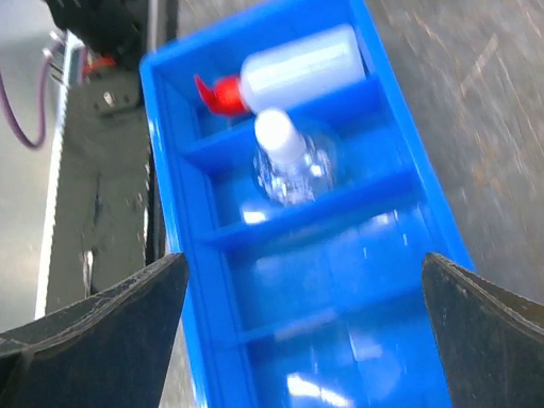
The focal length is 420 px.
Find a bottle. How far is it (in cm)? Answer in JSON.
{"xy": [281, 77], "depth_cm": 35.8}
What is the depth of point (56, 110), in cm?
49.6
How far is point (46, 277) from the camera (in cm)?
43.2
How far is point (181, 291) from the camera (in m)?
0.143
